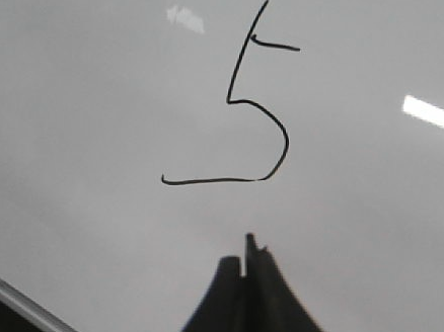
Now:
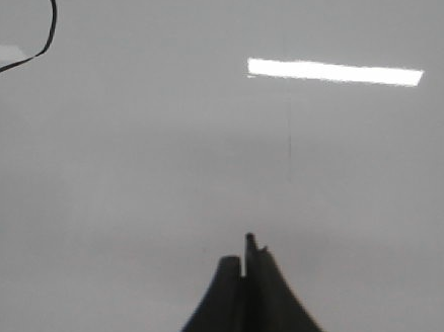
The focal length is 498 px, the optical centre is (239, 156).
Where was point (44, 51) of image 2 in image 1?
[266, 178]
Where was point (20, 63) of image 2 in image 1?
[245, 180]
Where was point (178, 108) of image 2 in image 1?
[359, 268]
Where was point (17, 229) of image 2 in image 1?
[198, 303]
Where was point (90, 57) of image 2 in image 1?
[301, 197]
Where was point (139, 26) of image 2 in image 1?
[349, 189]
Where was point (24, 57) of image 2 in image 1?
[249, 177]
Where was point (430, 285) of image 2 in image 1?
out of view
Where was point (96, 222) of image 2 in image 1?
hidden
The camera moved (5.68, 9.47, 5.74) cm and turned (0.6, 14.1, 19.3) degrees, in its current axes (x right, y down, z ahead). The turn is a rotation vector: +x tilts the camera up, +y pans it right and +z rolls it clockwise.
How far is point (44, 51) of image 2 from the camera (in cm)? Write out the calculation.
Same point in image 1: (266, 178)
Lens distortion: small
With the camera's turn undone = (266, 178) rotated by (-0.6, -14.1, -19.3) degrees = (151, 194)
Shift in y = 194 − 51 = 143 px
Pixels from centre = 194 − 156 = 38 px
Depth = (focal length × move down − pixels from centre × move ahead) / shift = (498 × 9.47 − 38 × 5.74) / 143 = (4716.06 − 218.12) / 143 = 4497.94 / 143 = 31.5 cm
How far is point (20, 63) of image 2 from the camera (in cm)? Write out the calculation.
Same point in image 1: (245, 180)
Lens distortion: small
With the camera's turn undone = (245, 180) rotated by (-0.6, -14.1, -19.3) degrees = (131, 203)
Shift in y = 203 − 63 = 140 px
Pixels from centre = 203 − 156 = 47 px
Depth = (focal length × move down − pixels from centre × move ahead) / shift = (498 × 9.47 − 47 × 5.74) / 140 = (4716.06 − 269.78) / 140 = 4446.28 / 140 = 31.8 cm
